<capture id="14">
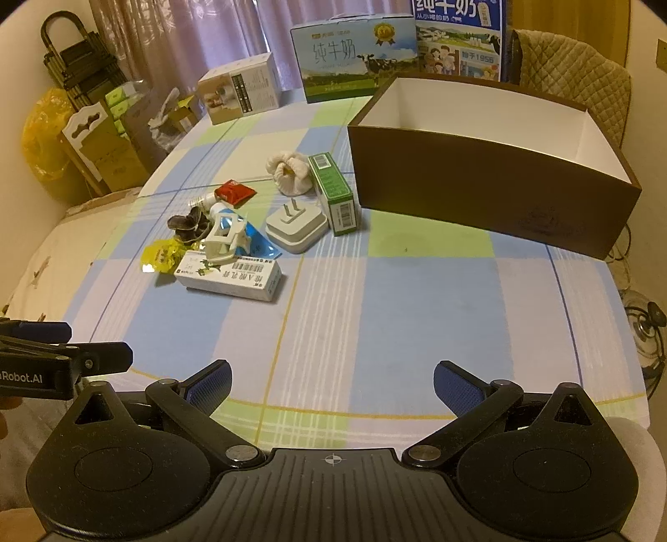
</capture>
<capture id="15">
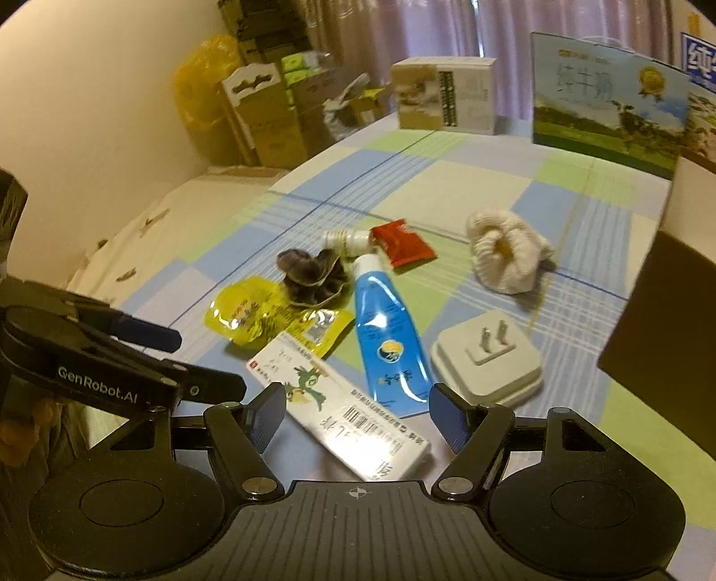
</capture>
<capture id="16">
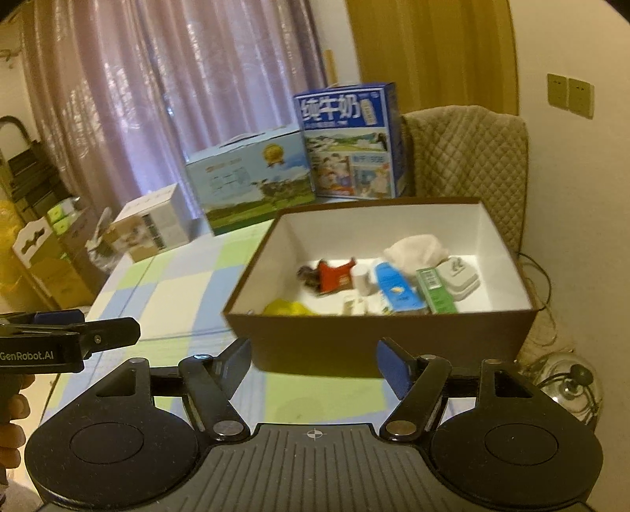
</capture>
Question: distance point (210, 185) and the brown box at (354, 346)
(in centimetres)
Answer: Close to 52.3 centimetres.

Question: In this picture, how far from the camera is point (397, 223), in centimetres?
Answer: Its depth is about 47.4 centimetres.

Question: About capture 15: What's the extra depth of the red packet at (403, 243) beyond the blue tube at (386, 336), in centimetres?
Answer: About 6.3 centimetres further away.

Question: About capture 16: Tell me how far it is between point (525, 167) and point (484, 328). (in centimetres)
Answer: Estimated: 77.0 centimetres.

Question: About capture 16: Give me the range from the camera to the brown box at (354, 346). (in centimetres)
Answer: Around 31.1 centimetres.

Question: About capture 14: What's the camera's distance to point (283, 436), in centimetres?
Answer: The depth is 24.4 centimetres.

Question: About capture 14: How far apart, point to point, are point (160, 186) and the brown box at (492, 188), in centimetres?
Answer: It's about 60.3 centimetres.

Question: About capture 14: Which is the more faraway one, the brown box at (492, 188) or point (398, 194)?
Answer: Looks like point (398, 194).

